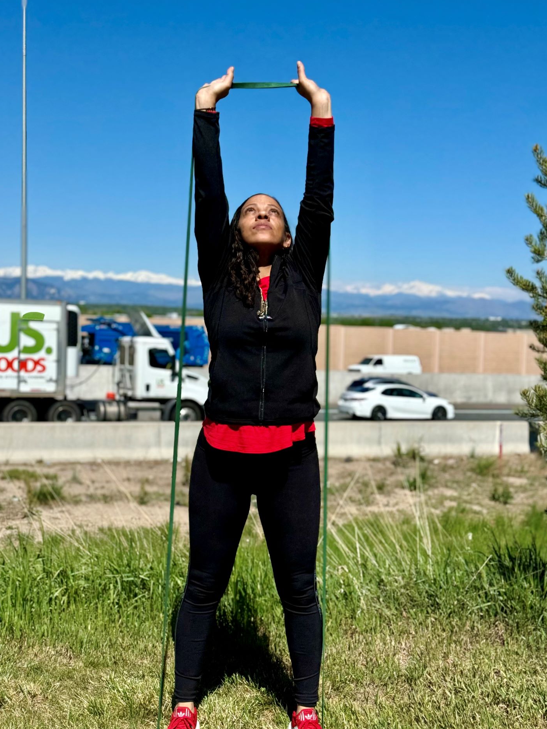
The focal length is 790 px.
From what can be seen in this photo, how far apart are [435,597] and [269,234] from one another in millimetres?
2338

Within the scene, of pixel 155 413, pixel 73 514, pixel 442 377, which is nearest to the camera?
pixel 73 514

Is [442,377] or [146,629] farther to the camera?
[442,377]

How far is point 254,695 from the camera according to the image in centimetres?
333

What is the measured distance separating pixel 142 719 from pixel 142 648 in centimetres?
66

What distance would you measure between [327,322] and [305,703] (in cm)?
147

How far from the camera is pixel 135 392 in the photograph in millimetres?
21622

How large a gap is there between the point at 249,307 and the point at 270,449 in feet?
1.70

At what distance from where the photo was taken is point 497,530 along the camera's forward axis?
6.35 m

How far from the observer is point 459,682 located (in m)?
3.37

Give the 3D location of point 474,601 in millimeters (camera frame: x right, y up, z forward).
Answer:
(1066, -1257, 4191)

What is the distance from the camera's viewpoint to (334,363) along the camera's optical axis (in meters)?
49.0

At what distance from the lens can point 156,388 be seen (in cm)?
2182

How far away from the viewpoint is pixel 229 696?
3.31m

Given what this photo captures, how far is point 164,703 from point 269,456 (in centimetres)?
121

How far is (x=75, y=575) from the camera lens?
4.32 metres

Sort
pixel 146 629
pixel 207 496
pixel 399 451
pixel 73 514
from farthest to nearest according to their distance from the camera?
pixel 399 451, pixel 73 514, pixel 146 629, pixel 207 496

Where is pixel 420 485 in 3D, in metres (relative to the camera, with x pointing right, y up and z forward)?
(2.05, -1.69, 11.03)

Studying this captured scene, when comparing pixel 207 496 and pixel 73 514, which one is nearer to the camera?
pixel 207 496

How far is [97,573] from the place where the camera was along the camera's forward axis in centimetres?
436

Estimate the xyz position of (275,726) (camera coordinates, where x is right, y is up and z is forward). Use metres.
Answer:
(0.01, -1.40, 3.06)

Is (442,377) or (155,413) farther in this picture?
(442,377)

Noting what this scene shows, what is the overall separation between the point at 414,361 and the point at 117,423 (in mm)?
36193
